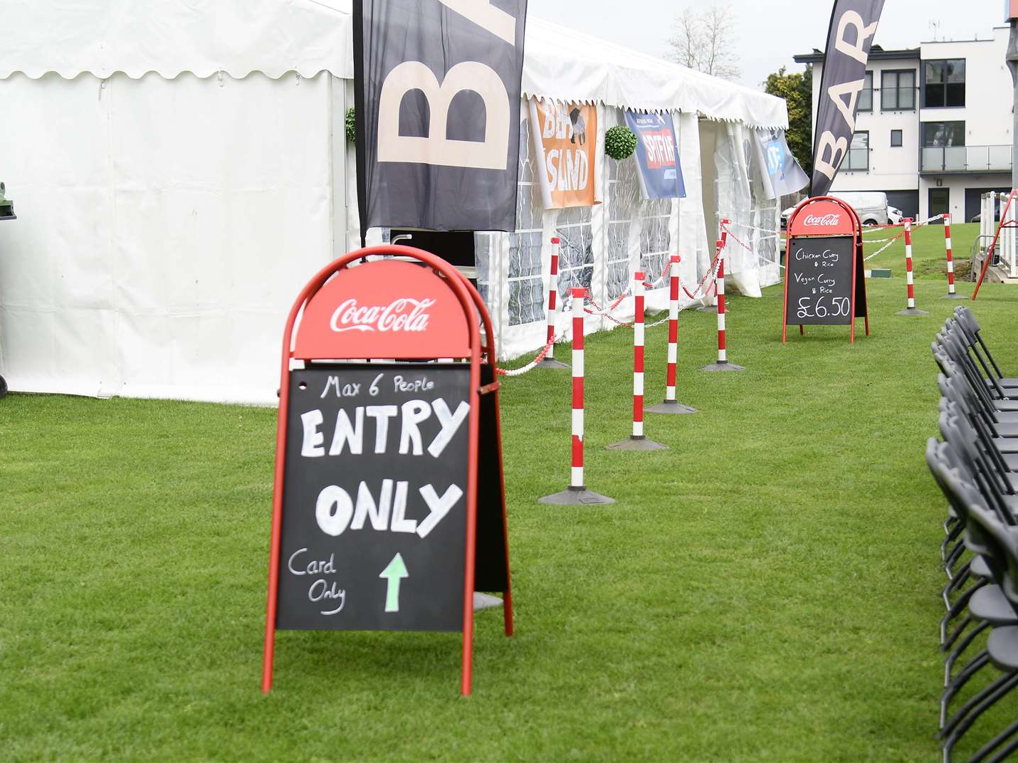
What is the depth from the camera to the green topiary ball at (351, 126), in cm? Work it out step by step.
Edges: (350, 106), (351, 145)
Physical size parallel to the image plane ~ 28.4 cm
Size in pixels = sqrt((351 - 350)**2 + (145 - 106)**2) = 39 px
Focal length ~ 1350 px
Distance = focal length * physical size / size in pixels = 1350 * 28.4 / 39 = 983.1 cm
